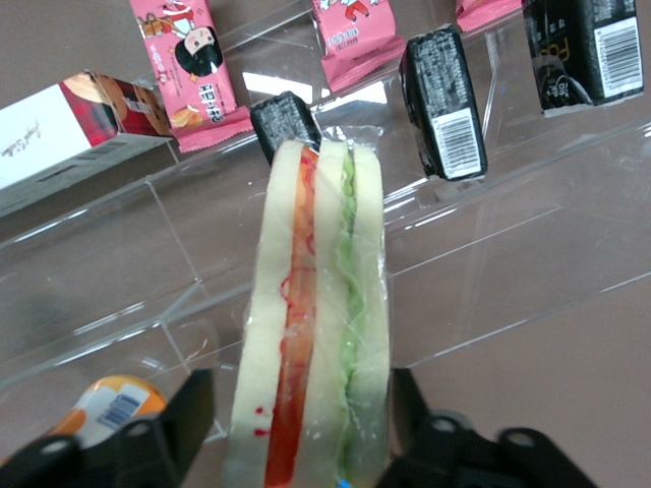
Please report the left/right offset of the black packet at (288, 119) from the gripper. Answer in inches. left by 0.4
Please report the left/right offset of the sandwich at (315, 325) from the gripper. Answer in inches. right by 0.2
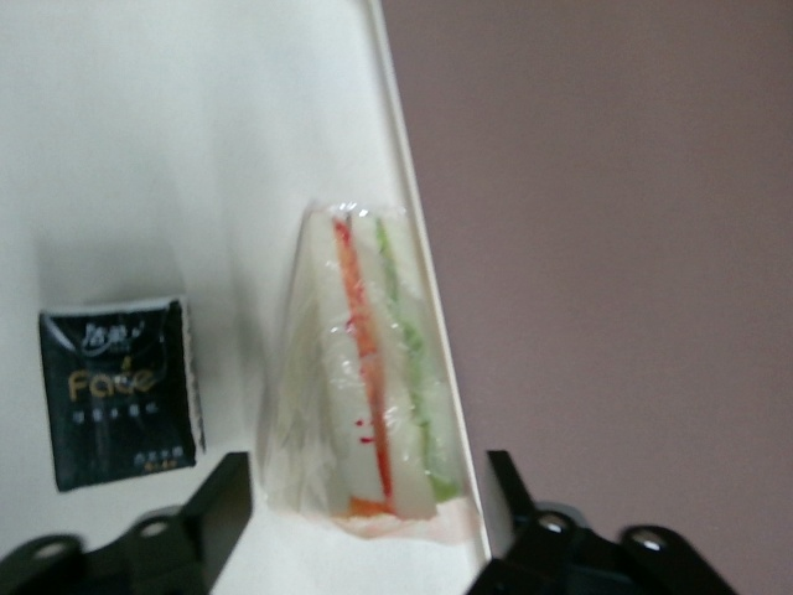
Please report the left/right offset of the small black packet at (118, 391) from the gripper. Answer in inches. left by 4.2
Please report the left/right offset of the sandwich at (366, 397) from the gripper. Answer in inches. left by 0.2
